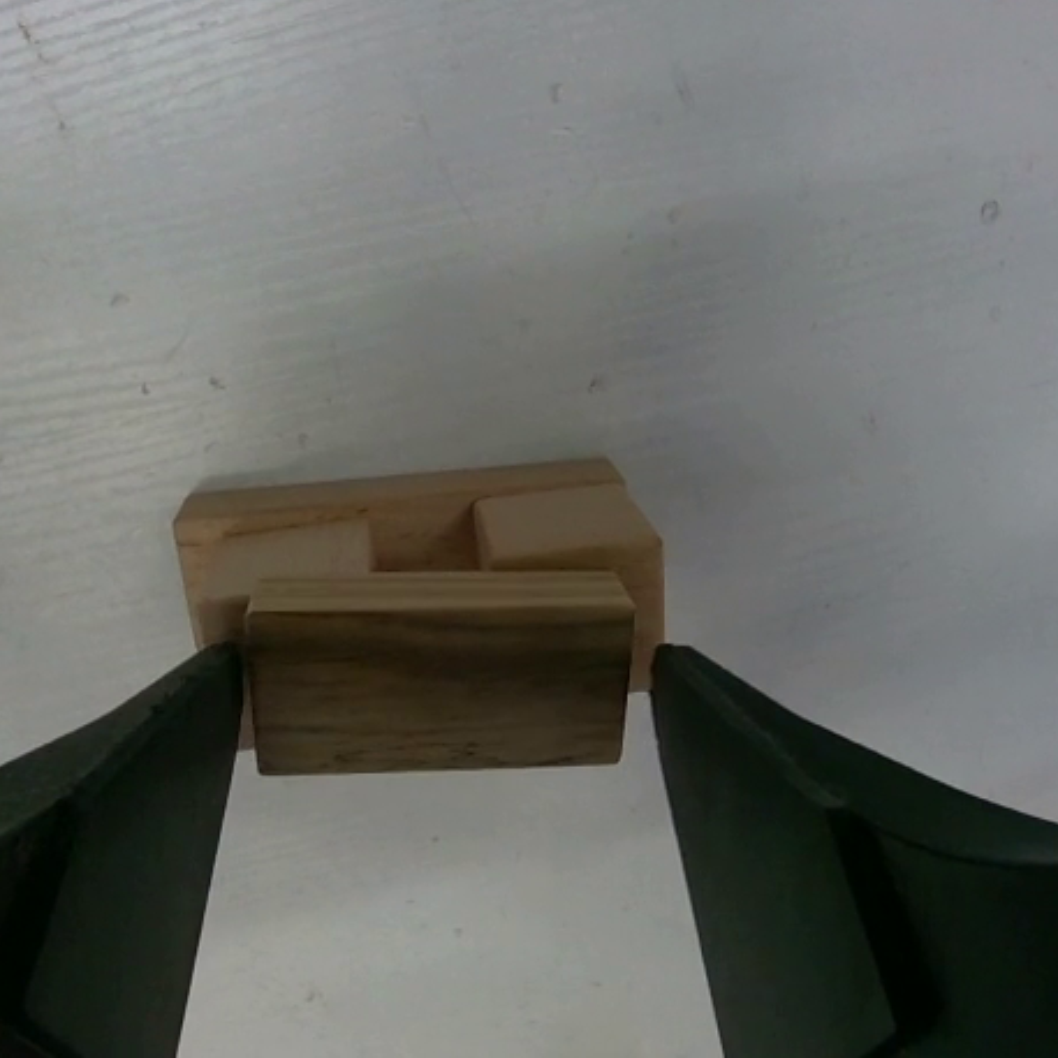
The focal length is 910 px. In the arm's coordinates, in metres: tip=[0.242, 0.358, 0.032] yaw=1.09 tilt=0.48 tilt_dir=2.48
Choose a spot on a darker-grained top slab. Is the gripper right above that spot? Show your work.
Darker-grained top slab: at (438, 711)
Spot straight below the gripper: (452, 626)
Gap right in the picture: about -0.002 m
Gap up in the picture: about -0.009 m
Picture right, in the arm's axes = (cos(yaw), sin(yaw)) = (cos(1.09), sin(1.09)) = (0.462, 0.887)
Picture up, in the arm's axes = (-sin(yaw), cos(yaw)) = (-0.887, 0.462)
Move = gap right * picture right + gap up * picture up = -0.002 * (0.462, 0.887) + (-0.009) * (-0.887, 0.462) = (0.007, -0.006) m
Goal = tip + move = (0.242, 0.358) + (0.007, -0.006) = (0.249, 0.352) m
Distance to move = sqrt(0.007^2 + (-0.006)^2) = 0.009 m
Lined up (within 0.02 m)? 0.009 < 0.02, so yes
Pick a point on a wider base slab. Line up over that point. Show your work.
Wider base slab: at (223, 526)
Spot straight below the gripper: (452, 626)
Gap right in the picture: about -0.041 m
Gap up in the picture: about 0.005 m
Picture right, in the arm's axes = (cos(yaw), sin(yaw)) = (cos(1.09), sin(1.09)) = (0.462, 0.887)
Picture up, in the arm's axes = (-sin(yaw), cos(yaw)) = (-0.887, 0.462)
Move = gap right * picture right + gap up * picture up = -0.041 * (0.462, 0.887) + 0.005 * (-0.887, 0.462) = (-0.023, -0.034) m
Goal = tip + move = (0.242, 0.358) + (-0.023, -0.034) = (0.219, 0.324) m
Distance to move = sqrt((-0.023)^2 + (-0.034)^2) = 0.041 m
Lined up before the move (within 0.02 m)? 0.041 >= 0.02, so no
